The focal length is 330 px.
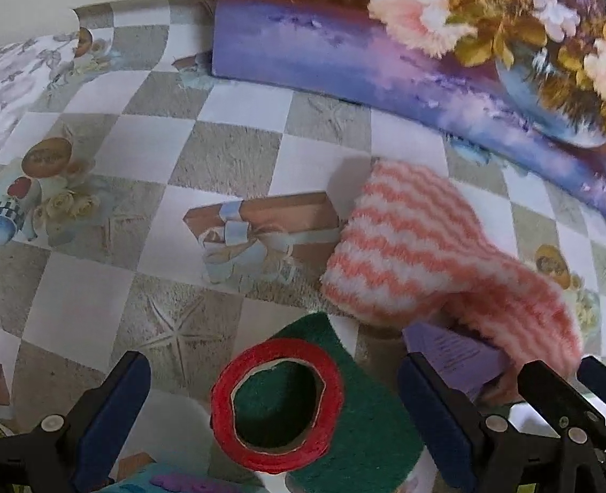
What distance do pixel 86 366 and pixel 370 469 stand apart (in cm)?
15.9

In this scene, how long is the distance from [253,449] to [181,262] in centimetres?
11.2

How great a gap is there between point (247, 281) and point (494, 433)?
0.479 ft

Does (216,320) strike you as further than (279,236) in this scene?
No

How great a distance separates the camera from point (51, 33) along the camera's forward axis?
0.270m

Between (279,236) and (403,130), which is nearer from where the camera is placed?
(279,236)

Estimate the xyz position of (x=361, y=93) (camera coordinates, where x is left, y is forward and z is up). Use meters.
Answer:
(-0.051, 0.249, 0.126)

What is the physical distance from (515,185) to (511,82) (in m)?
0.094

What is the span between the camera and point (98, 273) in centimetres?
16.8

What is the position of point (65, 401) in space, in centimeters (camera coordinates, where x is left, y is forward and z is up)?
(13.2, 13.3, -8.6)

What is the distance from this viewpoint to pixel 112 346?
153 mm

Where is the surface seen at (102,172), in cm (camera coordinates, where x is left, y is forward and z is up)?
(13.9, 19.6, 5.5)

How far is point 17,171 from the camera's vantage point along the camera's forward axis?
0.608ft

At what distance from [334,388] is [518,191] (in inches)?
9.90

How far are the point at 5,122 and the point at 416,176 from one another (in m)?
0.367

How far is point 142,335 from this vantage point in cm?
15.9

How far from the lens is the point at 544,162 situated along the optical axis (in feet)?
0.853

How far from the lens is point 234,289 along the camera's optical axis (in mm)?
179

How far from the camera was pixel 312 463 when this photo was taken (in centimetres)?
12.3

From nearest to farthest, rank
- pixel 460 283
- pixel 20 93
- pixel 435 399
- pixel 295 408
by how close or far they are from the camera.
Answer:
pixel 435 399 → pixel 295 408 → pixel 460 283 → pixel 20 93

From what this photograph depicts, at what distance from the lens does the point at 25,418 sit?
0.121 meters

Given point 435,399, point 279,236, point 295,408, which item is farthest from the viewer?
point 279,236

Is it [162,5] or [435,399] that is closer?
[435,399]
